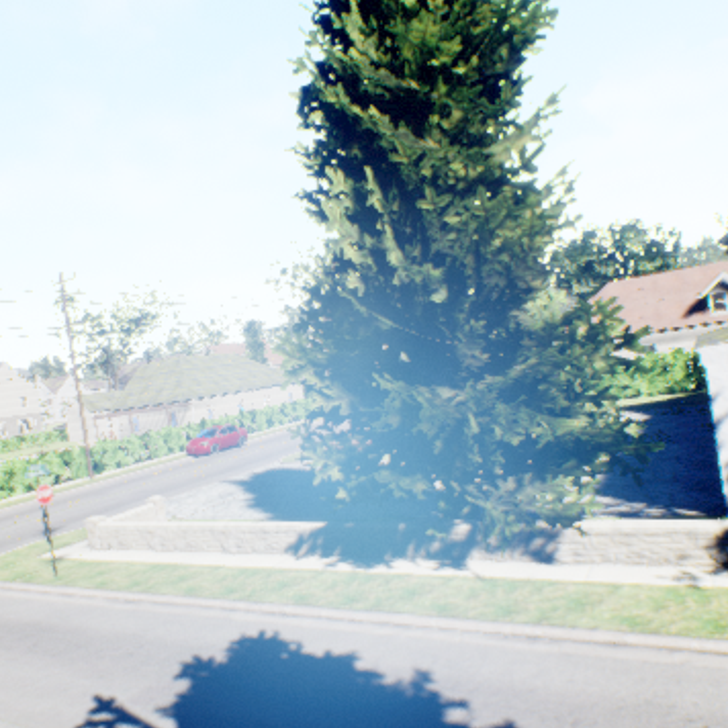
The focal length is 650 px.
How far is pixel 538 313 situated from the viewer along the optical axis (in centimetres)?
1561

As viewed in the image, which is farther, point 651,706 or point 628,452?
point 628,452

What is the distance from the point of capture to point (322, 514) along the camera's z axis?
19213 mm

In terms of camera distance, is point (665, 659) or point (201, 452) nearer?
point (665, 659)

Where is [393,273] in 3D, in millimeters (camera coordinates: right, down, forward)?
(495, -1804, 13484)

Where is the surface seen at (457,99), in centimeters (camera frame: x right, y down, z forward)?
(154, -467, 1219)

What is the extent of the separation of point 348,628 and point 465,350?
5723mm

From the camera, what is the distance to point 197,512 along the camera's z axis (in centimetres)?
2175

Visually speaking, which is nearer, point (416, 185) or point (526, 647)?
point (526, 647)

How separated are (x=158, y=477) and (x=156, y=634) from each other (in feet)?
74.2

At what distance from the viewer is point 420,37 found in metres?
12.2

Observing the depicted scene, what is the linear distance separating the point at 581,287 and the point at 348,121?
184 ft

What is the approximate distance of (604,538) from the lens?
12119 millimetres

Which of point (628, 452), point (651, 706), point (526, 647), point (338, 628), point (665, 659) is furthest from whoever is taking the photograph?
point (628, 452)

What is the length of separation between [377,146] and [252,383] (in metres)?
57.9

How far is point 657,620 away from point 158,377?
60.6 metres

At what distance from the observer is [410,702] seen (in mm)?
8065

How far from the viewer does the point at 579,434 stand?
42.8 feet

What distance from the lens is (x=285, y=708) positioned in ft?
26.6

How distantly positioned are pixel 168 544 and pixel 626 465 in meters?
10.8

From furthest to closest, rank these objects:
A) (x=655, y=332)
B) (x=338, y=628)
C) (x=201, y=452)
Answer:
(x=655, y=332)
(x=201, y=452)
(x=338, y=628)

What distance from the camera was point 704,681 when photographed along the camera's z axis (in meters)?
8.13

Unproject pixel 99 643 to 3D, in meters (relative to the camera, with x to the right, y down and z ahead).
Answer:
(-4.69, 4.95, 10.81)
